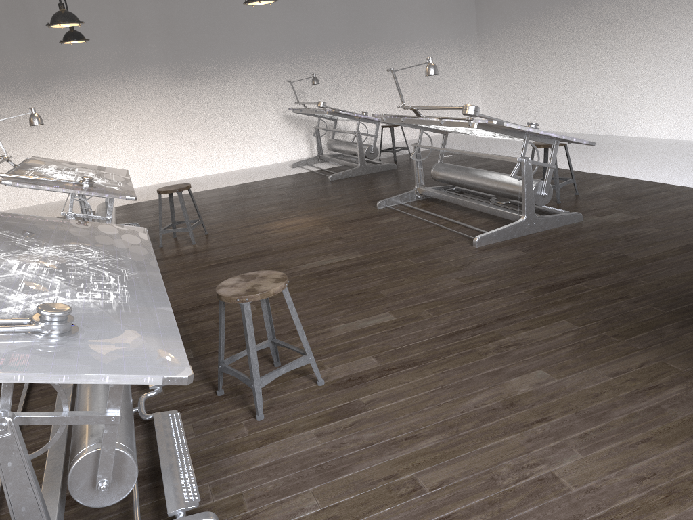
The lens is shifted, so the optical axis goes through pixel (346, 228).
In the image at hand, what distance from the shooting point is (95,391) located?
83.9 inches

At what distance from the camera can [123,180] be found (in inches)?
214

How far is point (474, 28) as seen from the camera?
36.4ft

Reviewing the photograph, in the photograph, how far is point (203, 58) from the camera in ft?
31.1

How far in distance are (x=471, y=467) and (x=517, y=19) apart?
9382mm

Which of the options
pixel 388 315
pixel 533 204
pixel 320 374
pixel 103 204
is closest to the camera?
pixel 320 374

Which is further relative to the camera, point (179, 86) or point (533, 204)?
point (179, 86)

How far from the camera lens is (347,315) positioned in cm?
344

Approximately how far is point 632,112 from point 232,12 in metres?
6.14

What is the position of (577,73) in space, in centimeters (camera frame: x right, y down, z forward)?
(347, -233, 900)

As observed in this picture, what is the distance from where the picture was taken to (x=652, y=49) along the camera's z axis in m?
7.72

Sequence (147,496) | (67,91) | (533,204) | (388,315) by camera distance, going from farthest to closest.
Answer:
1. (67,91)
2. (533,204)
3. (388,315)
4. (147,496)

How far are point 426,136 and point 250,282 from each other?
8.98 meters

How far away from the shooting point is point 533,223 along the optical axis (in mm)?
4512

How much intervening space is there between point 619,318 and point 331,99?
26.3 ft

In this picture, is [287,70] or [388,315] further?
[287,70]

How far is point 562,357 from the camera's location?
2.68 m

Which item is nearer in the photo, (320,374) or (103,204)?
(320,374)

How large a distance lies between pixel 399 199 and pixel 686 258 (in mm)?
2860

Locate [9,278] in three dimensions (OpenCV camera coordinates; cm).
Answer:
(-118, 18, 210)

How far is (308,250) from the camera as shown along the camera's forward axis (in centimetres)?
485

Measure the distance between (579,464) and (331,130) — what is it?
26.0 ft

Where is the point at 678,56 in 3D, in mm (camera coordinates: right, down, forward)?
(4090, -2120, 7384)
